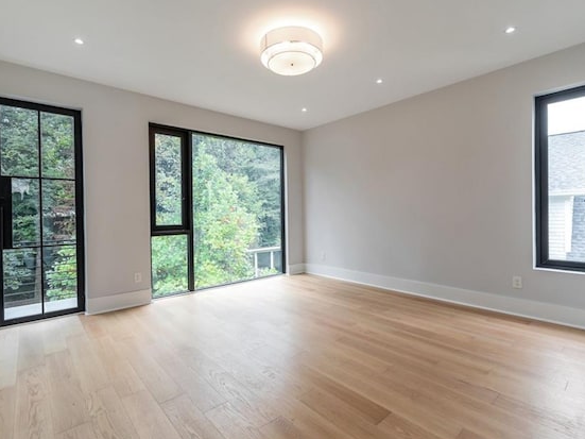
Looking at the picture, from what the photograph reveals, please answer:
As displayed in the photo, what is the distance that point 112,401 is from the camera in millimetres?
1842

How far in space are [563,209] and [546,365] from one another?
5.73ft

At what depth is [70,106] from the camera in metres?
3.37

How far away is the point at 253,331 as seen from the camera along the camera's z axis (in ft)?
9.77

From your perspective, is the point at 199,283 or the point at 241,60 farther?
the point at 199,283

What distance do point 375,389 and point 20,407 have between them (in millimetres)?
2238

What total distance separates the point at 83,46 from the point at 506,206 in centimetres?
470

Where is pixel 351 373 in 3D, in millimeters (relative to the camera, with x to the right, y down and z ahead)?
(430, 1124, 2175)

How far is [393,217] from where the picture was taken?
176 inches

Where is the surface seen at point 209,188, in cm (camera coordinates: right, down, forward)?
(-158, -58, 556)

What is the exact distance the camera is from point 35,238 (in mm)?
3193

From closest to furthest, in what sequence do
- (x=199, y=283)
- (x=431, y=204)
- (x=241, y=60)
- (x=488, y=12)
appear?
(x=488, y=12)
(x=241, y=60)
(x=431, y=204)
(x=199, y=283)

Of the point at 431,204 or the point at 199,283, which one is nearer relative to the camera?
the point at 431,204

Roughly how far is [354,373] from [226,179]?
4.49 metres

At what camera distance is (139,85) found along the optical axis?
3.60 m

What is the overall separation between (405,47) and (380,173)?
2.00 metres

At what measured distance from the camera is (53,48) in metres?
2.74

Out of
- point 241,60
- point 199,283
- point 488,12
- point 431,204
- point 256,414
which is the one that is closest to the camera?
point 256,414

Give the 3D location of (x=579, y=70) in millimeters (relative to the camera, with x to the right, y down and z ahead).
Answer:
(2798, -1454, 2962)

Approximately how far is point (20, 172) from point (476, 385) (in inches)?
182

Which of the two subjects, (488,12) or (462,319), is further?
(462,319)

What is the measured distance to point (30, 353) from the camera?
8.15ft

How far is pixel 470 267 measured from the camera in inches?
146
